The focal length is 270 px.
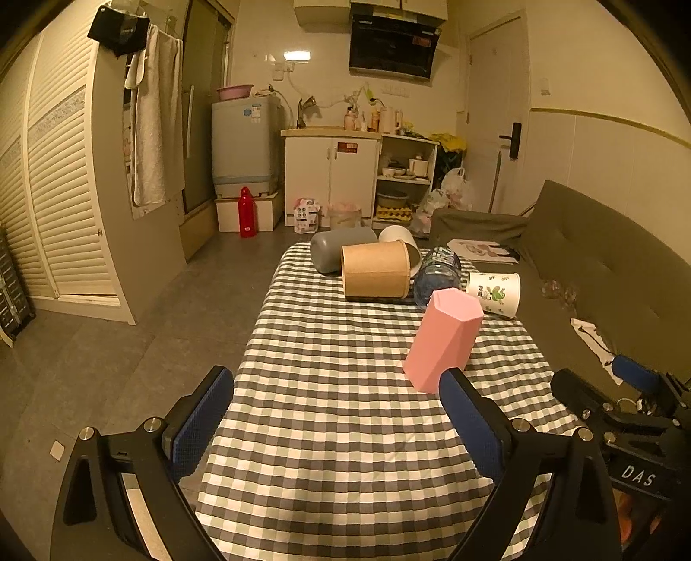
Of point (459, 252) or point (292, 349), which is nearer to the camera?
point (292, 349)

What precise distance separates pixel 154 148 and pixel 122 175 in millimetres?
206

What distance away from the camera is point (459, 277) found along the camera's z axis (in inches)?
13.69

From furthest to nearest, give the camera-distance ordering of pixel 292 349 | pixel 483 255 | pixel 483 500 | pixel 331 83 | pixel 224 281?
pixel 331 83 → pixel 224 281 → pixel 483 255 → pixel 292 349 → pixel 483 500

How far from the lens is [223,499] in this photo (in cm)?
14.5

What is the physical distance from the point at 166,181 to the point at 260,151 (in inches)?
31.57

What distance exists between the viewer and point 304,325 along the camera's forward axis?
0.331 m

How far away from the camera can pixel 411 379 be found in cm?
26.0

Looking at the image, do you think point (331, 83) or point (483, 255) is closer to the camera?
point (483, 255)

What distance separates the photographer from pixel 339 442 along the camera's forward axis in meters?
0.202

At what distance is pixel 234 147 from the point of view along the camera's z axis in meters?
1.633

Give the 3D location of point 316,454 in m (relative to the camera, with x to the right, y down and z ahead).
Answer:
(-0.016, 0.131, 0.191)

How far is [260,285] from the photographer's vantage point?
53.27 inches

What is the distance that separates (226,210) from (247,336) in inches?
51.23

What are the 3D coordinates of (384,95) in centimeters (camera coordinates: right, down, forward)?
(43.1, -176.7, 182.6)

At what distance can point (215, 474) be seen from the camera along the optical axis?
0.163m

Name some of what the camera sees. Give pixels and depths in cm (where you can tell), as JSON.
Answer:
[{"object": "brown paper cup", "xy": [374, 275], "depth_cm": 34.9}, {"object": "pink hexagonal cup", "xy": [442, 340], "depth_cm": 21.8}, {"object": "grey cup", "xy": [340, 254]}, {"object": "checked tablecloth", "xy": [337, 414], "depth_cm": 22.5}, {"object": "white cup", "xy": [398, 234]}]

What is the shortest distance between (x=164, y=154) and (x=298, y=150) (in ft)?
3.431
